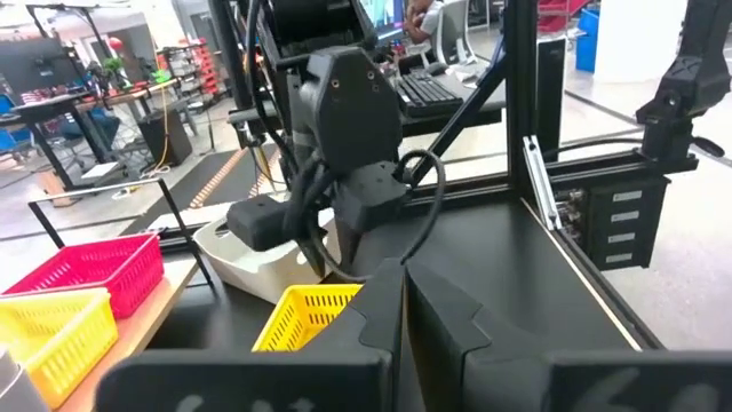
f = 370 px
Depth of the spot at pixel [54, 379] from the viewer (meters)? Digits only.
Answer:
0.353
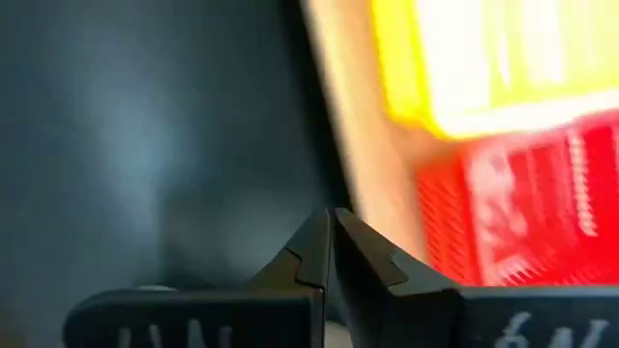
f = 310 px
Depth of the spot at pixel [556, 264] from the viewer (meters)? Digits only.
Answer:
0.211
